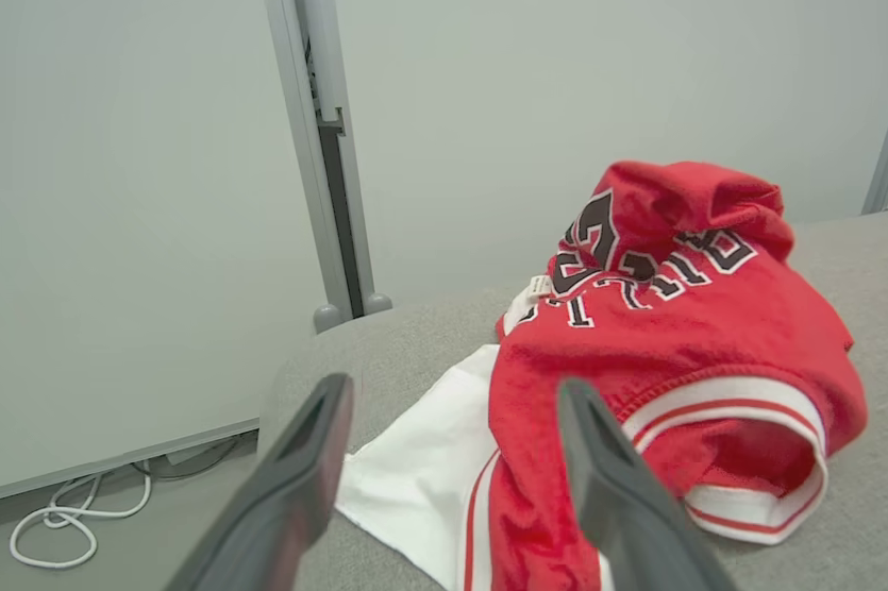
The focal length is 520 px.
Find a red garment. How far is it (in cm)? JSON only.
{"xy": [679, 317], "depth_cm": 22.9}
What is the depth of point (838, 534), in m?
0.22
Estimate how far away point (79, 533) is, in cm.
73.0
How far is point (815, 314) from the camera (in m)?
0.23
